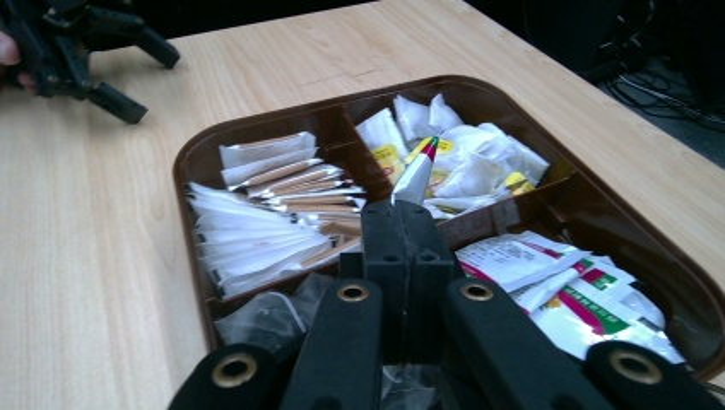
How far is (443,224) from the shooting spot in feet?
0.75

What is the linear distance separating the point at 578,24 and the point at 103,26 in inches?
59.21

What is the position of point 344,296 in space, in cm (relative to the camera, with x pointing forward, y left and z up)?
(7.1, 0.3, -1.8)

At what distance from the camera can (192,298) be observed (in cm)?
24.3

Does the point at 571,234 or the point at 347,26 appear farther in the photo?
the point at 347,26

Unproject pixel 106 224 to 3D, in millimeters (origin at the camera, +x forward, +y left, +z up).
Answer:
(276, 191, -15)

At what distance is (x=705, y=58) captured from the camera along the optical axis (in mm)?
1379

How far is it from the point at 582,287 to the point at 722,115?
1.78 meters

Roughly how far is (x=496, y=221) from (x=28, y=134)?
407mm

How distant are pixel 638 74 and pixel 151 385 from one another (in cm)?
211.7

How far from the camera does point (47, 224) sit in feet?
0.90

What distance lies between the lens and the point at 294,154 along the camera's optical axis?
26.6 centimetres

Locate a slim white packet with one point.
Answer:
(418, 175)

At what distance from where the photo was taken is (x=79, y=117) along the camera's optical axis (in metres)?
0.35

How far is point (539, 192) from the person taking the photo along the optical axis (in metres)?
0.25

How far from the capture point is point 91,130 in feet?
1.11

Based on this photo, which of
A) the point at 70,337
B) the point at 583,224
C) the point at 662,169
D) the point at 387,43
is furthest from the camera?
the point at 387,43

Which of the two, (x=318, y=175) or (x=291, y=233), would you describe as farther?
(x=318, y=175)
